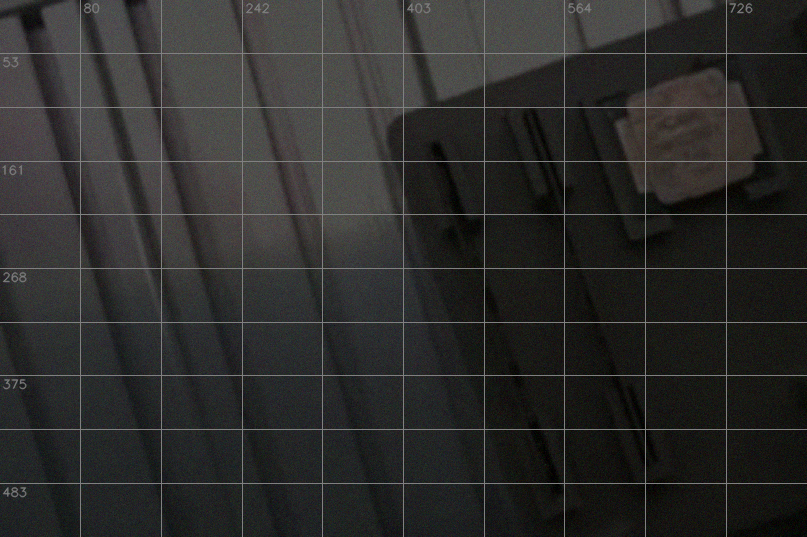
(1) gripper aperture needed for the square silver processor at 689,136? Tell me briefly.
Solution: Maybe 1.9 inches.
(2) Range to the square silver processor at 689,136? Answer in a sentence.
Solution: It's 13.7 inches away.
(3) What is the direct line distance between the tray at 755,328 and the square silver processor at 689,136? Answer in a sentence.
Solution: They're about 3.0 inches apart.
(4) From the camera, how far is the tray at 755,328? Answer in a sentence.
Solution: I'd say 14.2 inches.
